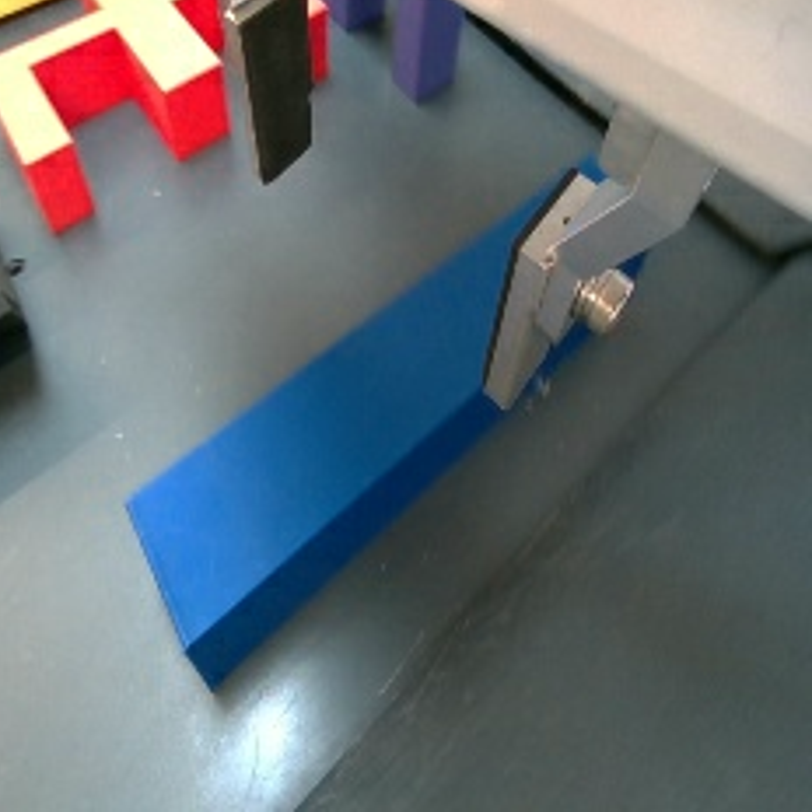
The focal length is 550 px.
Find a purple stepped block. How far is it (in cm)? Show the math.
Pixel: (428, 26)
Edges: (398, 35), (457, 41)
Span in pixels = sqrt((457 - 398)^2 + (41 - 35)^2) = 59 px
Physical span ≈ 3.2 cm
Distance from the camera = focal length * physical span / span in pixels = 550 * 3.2 / 59 = 29.8 cm
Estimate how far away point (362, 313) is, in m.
0.231
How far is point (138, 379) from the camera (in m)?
0.213
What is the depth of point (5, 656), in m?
0.168
